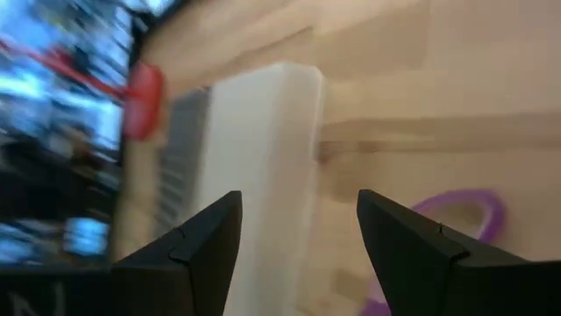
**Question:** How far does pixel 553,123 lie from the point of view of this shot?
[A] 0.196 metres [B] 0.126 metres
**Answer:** [B] 0.126 metres

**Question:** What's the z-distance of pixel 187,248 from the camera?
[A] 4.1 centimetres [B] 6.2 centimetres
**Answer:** [B] 6.2 centimetres

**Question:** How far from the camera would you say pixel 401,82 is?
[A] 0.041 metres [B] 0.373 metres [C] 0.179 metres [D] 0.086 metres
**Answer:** [C] 0.179 metres

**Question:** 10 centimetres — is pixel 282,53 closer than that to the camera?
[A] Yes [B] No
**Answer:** [B] No

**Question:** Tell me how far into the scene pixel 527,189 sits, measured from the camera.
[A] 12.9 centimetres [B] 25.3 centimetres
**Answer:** [A] 12.9 centimetres

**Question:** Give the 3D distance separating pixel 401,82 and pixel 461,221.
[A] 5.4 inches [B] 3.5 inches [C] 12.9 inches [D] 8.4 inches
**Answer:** [B] 3.5 inches

